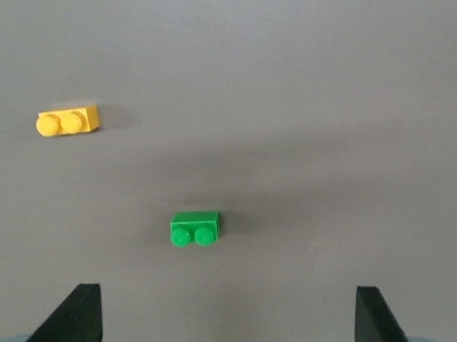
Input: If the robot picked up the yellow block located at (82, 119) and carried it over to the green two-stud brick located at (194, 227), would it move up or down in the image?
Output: down
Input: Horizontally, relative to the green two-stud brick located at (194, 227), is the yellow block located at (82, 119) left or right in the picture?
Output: left
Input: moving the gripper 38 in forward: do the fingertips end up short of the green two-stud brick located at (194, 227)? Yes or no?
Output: No
